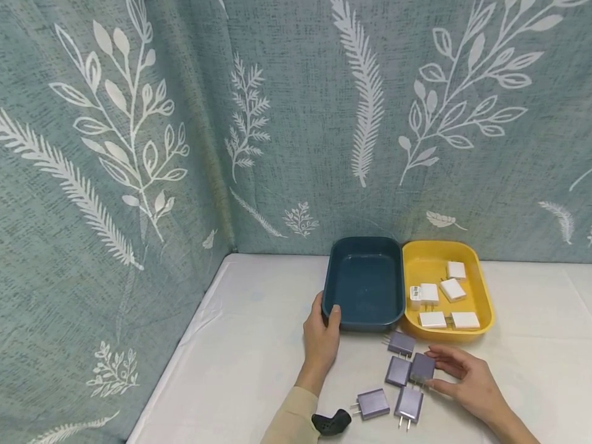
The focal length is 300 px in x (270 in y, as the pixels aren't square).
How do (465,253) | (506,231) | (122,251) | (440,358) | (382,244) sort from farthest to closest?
(382,244) > (465,253) > (506,231) > (440,358) > (122,251)

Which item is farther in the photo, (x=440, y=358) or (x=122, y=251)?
(x=440, y=358)

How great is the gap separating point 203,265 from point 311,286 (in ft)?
0.800

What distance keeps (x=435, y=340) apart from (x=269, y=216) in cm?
42.8

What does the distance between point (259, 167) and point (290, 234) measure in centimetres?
21.1

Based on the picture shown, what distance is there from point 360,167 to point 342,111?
11.8 cm

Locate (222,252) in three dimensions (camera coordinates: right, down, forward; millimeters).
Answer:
(-184, 85, 804)

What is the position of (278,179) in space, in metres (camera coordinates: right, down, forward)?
(-0.031, -0.088, 0.571)

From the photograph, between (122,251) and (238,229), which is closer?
(122,251)

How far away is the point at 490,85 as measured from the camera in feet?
1.271

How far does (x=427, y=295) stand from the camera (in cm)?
60.7

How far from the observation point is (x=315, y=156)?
0.512m

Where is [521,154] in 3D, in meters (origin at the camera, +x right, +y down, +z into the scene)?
(0.366, -0.123, 0.455)

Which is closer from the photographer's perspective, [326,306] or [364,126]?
[364,126]

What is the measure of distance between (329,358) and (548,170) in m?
0.517

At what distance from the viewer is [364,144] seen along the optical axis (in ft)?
1.587

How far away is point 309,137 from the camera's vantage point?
1.596 ft

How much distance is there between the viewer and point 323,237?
722mm

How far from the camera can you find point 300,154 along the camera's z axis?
1.686 feet

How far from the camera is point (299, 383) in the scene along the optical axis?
1.663ft

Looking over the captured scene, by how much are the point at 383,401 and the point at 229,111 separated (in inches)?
22.98

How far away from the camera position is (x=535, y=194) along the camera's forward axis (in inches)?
19.47

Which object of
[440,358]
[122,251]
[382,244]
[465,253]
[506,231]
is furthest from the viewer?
[382,244]
